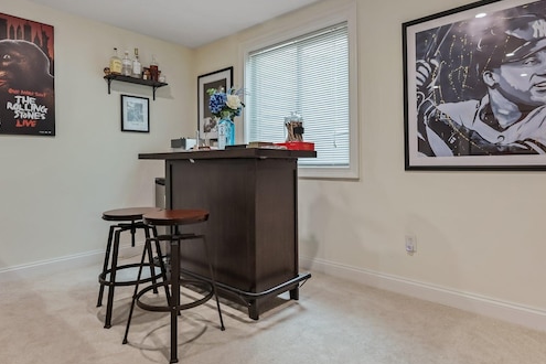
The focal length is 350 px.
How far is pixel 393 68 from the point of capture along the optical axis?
8.61ft

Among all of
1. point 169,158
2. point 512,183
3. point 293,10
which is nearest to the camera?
point 512,183

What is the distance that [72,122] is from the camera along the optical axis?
3.38 metres

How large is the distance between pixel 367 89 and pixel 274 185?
1.16 m

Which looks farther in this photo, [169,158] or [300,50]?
[300,50]

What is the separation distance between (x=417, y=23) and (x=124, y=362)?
2765 millimetres

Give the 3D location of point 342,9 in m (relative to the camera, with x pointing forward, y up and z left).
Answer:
(2.89, 1.45, -0.58)

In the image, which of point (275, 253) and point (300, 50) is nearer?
point (275, 253)

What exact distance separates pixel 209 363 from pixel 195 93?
3.33 metres

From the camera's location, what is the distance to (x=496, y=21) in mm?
2125

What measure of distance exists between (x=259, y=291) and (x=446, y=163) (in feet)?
4.95

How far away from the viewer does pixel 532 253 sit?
82.8 inches

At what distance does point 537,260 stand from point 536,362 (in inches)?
23.9

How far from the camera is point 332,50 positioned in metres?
3.06

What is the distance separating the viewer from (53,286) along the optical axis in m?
2.92

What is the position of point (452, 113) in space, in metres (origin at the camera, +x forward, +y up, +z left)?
(2.33, 0.47, -1.21)

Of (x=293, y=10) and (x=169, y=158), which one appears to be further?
(x=293, y=10)

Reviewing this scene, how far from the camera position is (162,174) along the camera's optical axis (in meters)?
4.15

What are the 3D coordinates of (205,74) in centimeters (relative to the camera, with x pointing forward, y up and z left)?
(422, 130, 81)

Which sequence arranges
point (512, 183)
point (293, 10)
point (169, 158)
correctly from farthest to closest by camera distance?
point (293, 10) → point (169, 158) → point (512, 183)

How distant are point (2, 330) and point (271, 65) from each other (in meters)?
2.96

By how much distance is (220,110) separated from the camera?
2.57 metres

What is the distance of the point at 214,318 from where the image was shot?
2.27 meters
